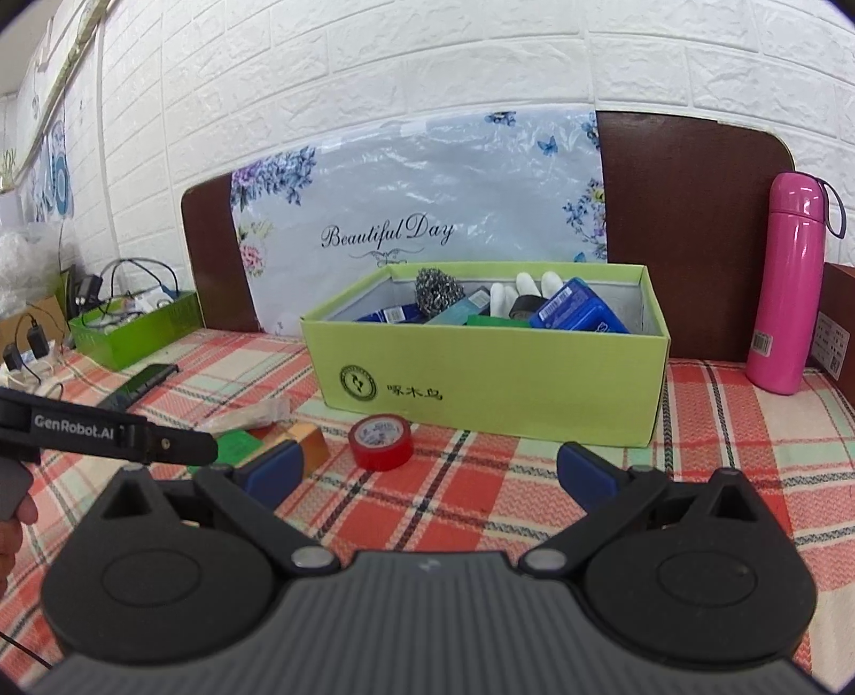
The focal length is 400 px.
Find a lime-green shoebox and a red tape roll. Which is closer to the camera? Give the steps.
Lime-green shoebox: pixel (586, 387), depth ~ 24.6 cm
Red tape roll: pixel (381, 440), depth ~ 28.1 cm
Compare the depths: 24.6 < 28.1
Closer: lime-green shoebox
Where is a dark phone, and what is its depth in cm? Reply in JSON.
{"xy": [153, 375], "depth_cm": 46.1}
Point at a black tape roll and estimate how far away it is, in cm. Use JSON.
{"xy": [527, 300], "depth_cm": 35.9}
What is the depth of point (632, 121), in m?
0.295
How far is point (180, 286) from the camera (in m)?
0.679
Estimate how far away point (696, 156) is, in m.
0.280
